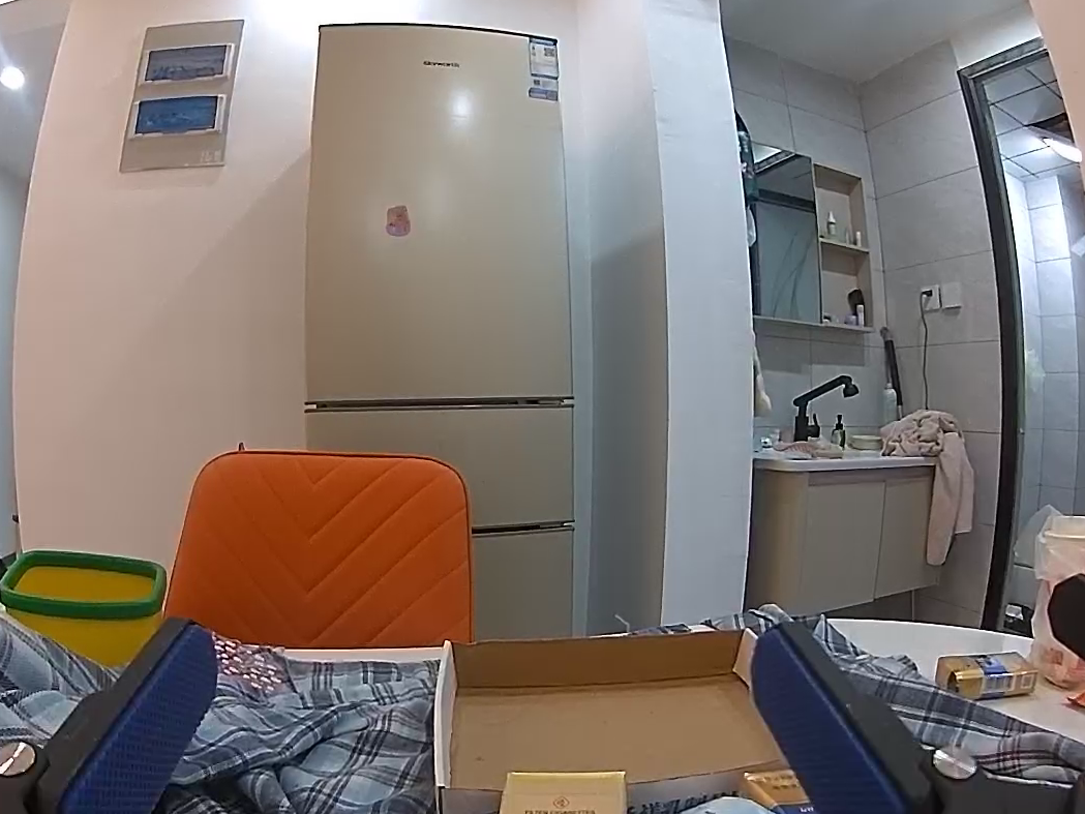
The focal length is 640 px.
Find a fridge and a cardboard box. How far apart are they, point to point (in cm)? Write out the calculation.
Fridge: at (439, 349), depth: about 118.3 cm
Cardboard box: at (663, 713), depth: about 41.1 cm
Gap in the image plane: about 41.9 cm
Depth gap = 118.3 - 41.1 = 77.2 cm
Distance = sqrt(gap in the image plane^2 + depth gap^2) = sqrt(41.9^2 + 77.2^2) = 87.8 cm
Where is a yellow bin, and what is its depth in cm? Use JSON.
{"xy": [94, 605], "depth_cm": 38.9}
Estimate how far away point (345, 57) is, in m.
1.115
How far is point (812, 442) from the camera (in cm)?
184.2
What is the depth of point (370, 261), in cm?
115.0
